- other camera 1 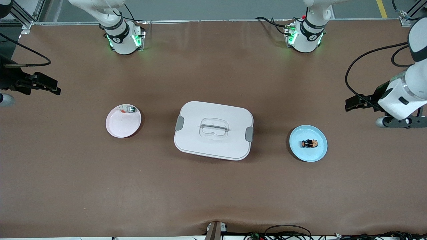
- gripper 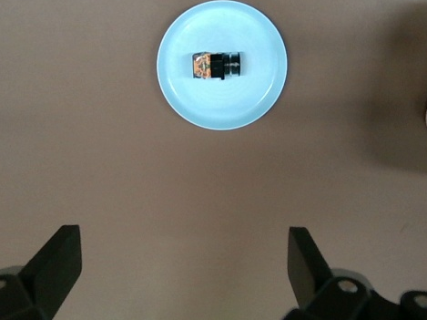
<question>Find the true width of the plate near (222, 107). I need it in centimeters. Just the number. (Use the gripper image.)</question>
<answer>18.7</answer>
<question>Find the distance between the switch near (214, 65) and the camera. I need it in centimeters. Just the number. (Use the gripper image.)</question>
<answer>48.9</answer>
